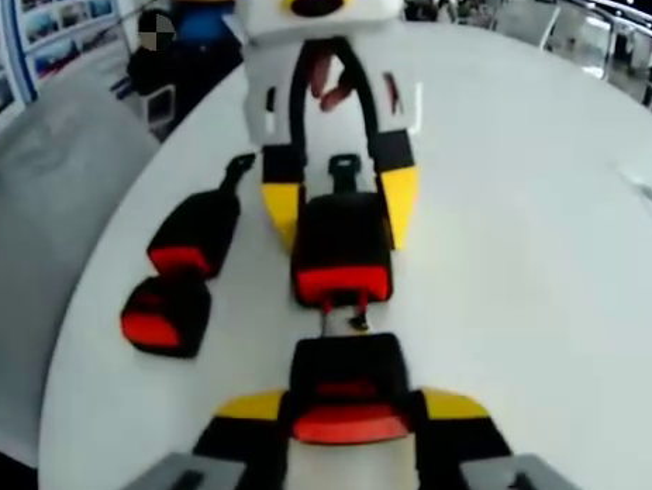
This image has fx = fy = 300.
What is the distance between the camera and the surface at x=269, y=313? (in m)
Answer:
0.161 m
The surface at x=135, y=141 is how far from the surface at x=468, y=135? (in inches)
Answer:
17.0 in
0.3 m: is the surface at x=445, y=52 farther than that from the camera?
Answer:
Yes
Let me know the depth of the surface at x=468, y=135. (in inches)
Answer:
10.5 in
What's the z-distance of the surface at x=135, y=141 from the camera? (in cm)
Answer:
35.1 cm
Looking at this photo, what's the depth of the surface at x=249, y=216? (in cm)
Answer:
22.2 cm
